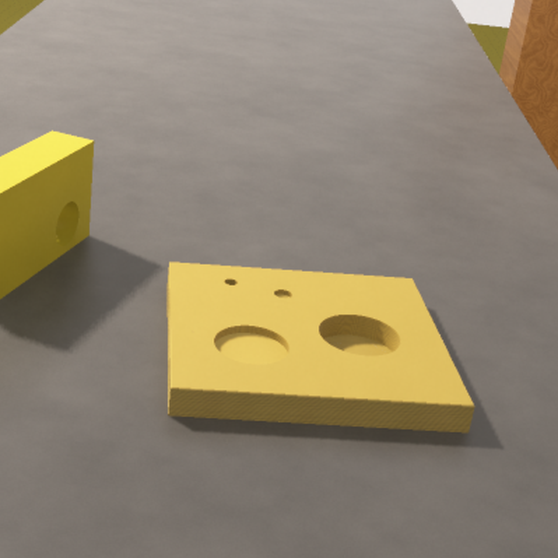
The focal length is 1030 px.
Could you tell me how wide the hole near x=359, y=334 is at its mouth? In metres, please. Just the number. 0.046
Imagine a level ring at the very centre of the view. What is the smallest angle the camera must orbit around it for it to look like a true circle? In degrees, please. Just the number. 64
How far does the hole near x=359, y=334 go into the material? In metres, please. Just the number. 0.014
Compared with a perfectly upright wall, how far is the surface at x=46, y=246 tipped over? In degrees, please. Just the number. 0
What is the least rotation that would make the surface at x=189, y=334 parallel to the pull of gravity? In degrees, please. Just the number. 90
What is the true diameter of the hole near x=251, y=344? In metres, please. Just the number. 0.041
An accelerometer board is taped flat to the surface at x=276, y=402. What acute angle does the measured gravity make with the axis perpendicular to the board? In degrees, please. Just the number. 89
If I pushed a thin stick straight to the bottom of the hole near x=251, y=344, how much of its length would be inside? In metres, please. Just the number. 0.005
